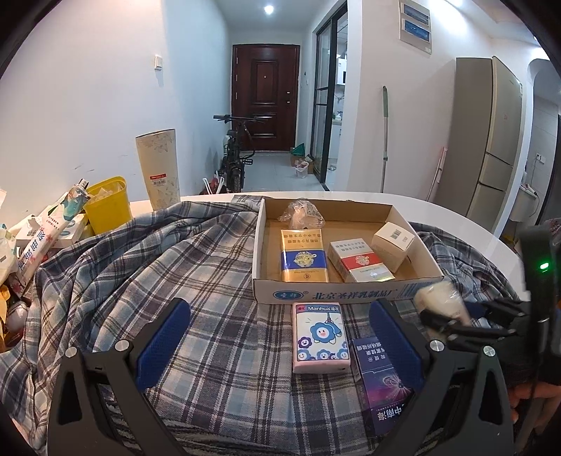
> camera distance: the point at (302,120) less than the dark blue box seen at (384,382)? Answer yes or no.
No.
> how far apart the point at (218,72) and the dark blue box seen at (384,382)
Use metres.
~3.23 m.
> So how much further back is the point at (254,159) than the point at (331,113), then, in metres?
~1.33 m.
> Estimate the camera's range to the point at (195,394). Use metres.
~0.14 m.
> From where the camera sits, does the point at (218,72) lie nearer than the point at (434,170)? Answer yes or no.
No.
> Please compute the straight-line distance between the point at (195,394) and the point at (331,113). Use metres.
~2.64 m.
